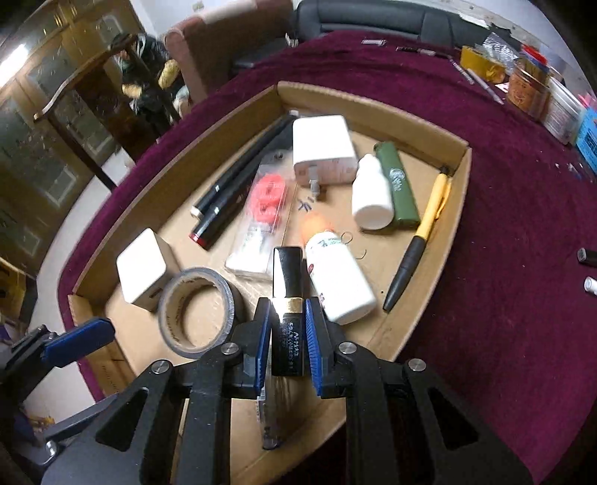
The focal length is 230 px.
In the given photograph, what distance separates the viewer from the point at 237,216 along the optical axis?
0.169 meters

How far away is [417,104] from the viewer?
201 millimetres

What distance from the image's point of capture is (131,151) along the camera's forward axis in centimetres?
63.1

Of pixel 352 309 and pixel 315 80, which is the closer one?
pixel 352 309

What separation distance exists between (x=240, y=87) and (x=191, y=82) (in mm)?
1047

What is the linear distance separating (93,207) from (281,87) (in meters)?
2.241

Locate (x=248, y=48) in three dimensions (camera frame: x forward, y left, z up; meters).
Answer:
(0.973, 0.223, 1.155)

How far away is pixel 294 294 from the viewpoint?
117mm

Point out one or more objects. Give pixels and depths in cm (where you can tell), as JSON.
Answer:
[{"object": "black marker", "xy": [587, 257]}, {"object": "yellow-black pen", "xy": [421, 239], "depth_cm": 12.6}, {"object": "green lighter", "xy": [397, 187], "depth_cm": 14.0}, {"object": "red packet", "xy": [263, 213], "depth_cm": 15.3}, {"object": "tape roll", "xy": [197, 309], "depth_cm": 14.2}, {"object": "gold band", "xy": [287, 302]}]

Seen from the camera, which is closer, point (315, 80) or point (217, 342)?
point (217, 342)

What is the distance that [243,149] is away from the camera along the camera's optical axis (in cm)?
21.0

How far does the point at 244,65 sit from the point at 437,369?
4.470ft

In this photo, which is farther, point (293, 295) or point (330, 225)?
point (330, 225)

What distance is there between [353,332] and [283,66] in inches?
15.18

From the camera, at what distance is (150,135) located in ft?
2.183

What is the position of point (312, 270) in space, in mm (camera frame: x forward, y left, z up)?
(119, -14, -13)

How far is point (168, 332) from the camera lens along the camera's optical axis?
12.2cm

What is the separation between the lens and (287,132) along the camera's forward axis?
187mm
